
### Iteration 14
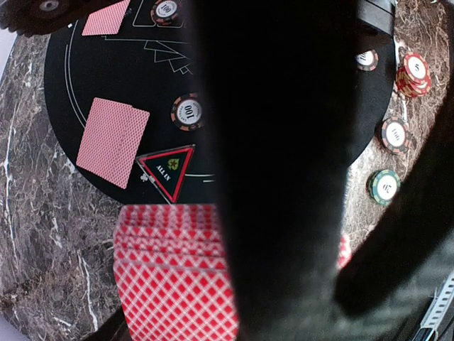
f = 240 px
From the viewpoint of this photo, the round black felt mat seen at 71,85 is 27.1 cm away.
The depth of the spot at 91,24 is 26.5 cm.

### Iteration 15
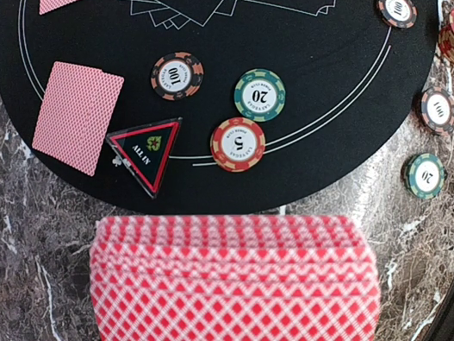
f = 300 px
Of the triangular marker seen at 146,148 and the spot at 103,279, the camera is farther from the triangular marker seen at 146,148.

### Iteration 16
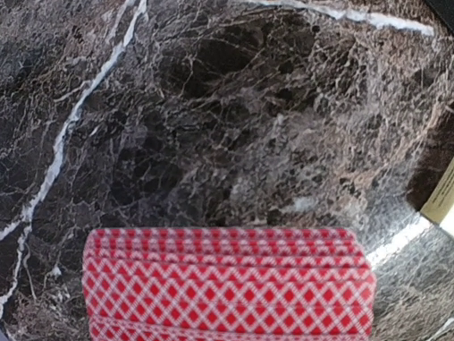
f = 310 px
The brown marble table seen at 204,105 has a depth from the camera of 13.1 cm.
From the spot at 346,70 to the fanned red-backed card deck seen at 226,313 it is 10.6 cm.
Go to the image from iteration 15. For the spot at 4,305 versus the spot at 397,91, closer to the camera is the spot at 397,91.
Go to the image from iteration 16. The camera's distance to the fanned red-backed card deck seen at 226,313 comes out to 5.4 cm.
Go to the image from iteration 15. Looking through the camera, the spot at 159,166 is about 23.6 cm away.
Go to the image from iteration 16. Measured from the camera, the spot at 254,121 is 12.8 cm away.
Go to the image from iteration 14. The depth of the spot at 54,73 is 27.4 cm.
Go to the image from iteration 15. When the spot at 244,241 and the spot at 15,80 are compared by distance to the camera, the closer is the spot at 244,241.
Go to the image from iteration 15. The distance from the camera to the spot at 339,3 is 21.9 cm.
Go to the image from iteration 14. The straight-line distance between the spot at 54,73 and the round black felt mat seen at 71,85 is 4.4 cm.
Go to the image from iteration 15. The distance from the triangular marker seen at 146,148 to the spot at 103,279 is 18.8 cm.
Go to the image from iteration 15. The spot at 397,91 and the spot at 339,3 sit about 9.3 cm from each other.
